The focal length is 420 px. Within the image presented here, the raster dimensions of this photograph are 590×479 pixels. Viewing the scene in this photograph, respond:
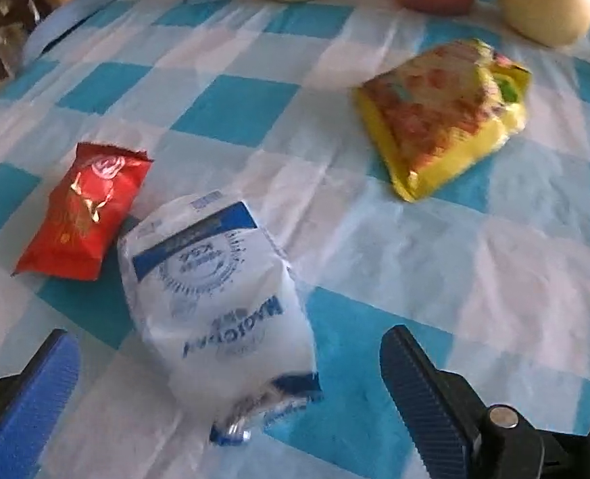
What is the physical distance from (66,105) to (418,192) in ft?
0.77

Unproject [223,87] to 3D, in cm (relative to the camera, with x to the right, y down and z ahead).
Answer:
(-4.1, -9.0, 23.4)

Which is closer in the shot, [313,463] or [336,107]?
[313,463]

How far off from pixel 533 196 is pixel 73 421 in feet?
0.70

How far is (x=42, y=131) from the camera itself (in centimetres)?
23.4

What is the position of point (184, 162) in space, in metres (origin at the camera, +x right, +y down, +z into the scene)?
(-0.054, -0.038, 0.199)

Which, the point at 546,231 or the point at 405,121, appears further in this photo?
the point at 405,121

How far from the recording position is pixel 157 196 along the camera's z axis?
188 millimetres

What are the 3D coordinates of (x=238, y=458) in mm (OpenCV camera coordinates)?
(-16, 71, 121)

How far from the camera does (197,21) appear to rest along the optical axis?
0.29 metres

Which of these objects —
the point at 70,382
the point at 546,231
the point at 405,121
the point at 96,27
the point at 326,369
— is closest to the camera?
the point at 70,382

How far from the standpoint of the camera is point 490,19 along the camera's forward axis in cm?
25.9

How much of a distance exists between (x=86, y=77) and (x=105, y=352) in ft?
0.73

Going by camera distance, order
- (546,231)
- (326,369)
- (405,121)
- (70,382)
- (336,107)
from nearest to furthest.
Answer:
(70,382)
(326,369)
(546,231)
(405,121)
(336,107)

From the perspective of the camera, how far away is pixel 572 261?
146mm

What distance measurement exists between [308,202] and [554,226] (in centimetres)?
11.1

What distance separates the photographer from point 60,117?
9.51 inches

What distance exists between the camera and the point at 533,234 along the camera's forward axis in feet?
0.51

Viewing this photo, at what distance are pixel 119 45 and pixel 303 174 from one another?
0.22 metres

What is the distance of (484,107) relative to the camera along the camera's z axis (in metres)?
0.16

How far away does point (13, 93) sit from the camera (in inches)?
10.91

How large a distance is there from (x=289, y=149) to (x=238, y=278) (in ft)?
0.28

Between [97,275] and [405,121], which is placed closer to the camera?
[97,275]
